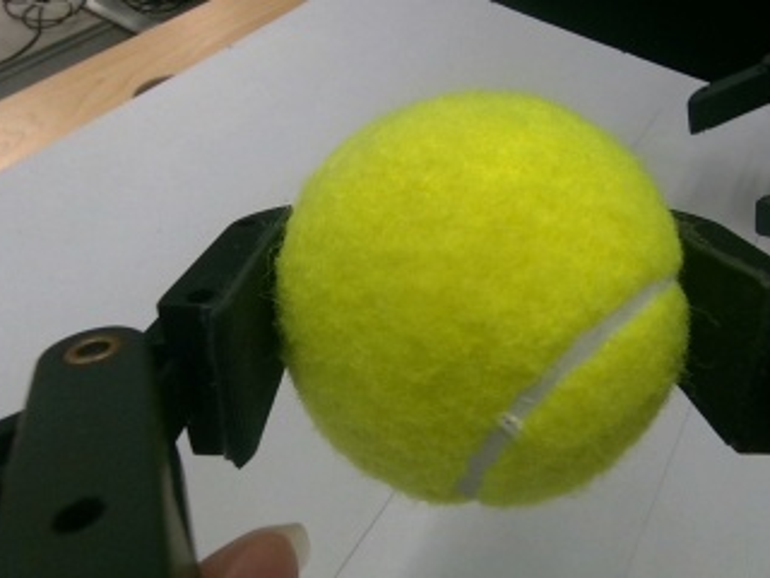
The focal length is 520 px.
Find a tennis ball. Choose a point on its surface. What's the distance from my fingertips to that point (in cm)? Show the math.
Where the fingertips would meet: pixel (458, 266), depth ≈ 10.8 cm
Tennis ball: pixel (482, 307), depth ≈ 7.1 cm
Forward = object depth − fingertip depth = 7.1 − 10.8 = -3.7 cm
Right of the fingertips ≈ 0.2 cm
Down from the fingertips ≈ 0.7 cm
Distance = √(forward² + right² + down²) = √((-3.7)² + 0.2² + 0.7²) = 3.8 cm
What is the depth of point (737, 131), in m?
0.377
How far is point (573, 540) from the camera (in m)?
0.208
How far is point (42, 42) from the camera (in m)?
1.578
